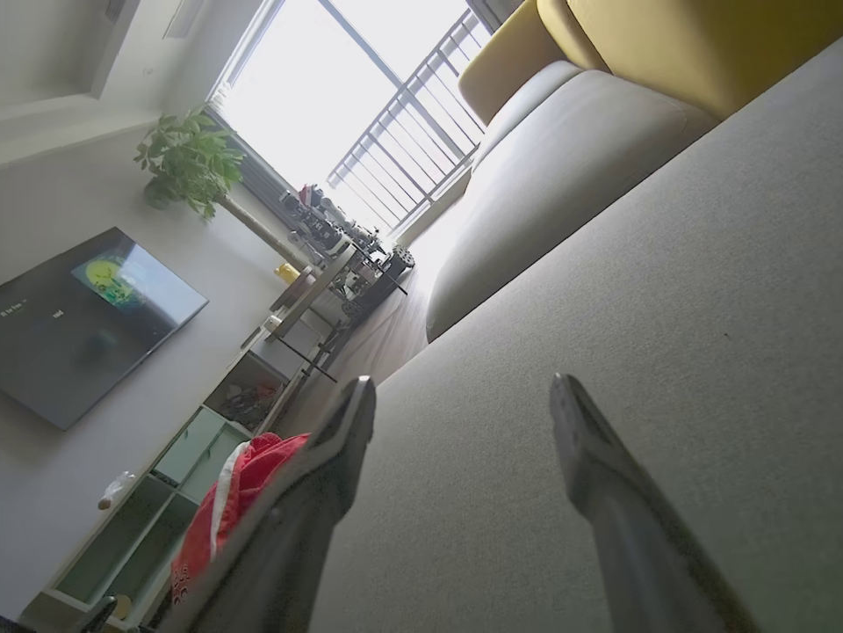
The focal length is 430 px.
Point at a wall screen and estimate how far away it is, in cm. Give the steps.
Location: (61, 320)
Edge pixels: (23, 273), (119, 382)
Size in the image = sqrt((119 - 23)^2 + (382 - 273)^2) = 145 px
Real size: about 77.9 cm
Distance from the camera = focal length * real size / size in the image = 430 * 77.9 / 145 = 231.0 cm
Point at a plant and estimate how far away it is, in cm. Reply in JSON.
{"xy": [188, 163], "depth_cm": 316.4}
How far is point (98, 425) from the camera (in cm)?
220.6
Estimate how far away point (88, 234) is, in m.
2.700
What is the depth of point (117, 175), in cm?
308.4
